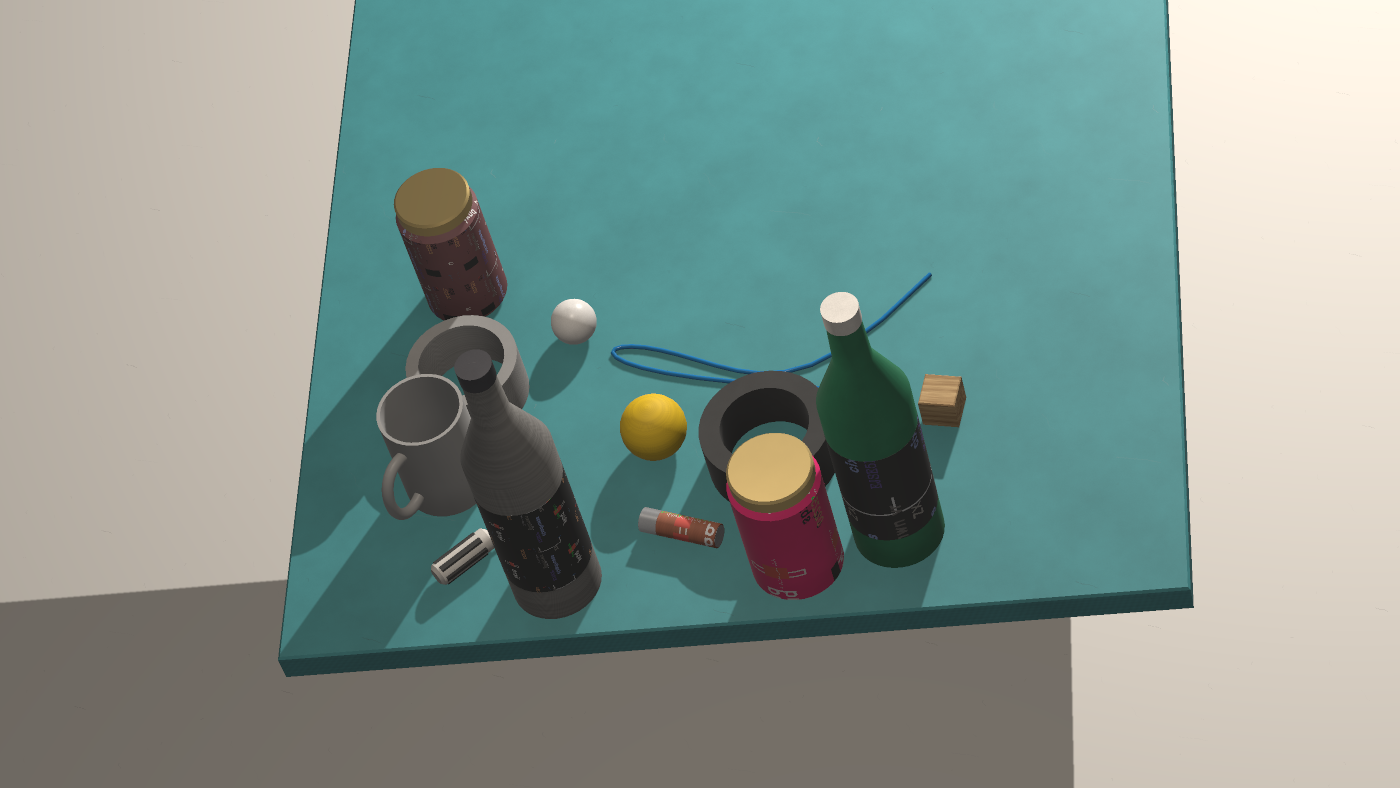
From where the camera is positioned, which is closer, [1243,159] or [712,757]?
[712,757]

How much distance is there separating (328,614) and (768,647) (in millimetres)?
911

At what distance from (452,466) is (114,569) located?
1153mm

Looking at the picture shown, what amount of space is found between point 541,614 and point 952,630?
0.930 m

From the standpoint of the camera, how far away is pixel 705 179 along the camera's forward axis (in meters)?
3.670

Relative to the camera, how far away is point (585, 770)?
4.236 m

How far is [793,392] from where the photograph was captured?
3447 millimetres

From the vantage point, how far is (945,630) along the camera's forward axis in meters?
4.254

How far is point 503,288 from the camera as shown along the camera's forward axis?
11.876 feet

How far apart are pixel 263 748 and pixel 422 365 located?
89.8cm

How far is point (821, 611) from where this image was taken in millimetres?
3367

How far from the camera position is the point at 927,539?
3.364 metres

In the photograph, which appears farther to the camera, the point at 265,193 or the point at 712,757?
the point at 265,193

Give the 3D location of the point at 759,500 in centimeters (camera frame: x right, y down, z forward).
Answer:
(4.7, 8.5, 327.2)

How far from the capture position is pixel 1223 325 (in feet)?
14.502

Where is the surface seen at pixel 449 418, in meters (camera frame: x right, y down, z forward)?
(-0.213, 0.021, 3.506)

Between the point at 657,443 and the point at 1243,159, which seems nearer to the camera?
the point at 657,443
